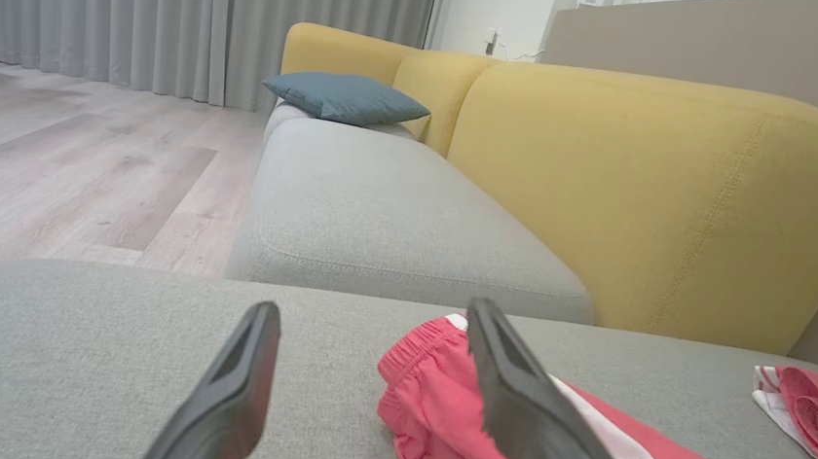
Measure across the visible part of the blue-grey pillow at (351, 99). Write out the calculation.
Actual size ≈ 64.3 cm
Edges: (264, 82), (428, 114)
Apparent size = √((428 − 264)² + (114 − 82)²) = 167 px
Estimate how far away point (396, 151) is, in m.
1.309
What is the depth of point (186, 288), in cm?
42.9
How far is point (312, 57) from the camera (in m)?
2.727
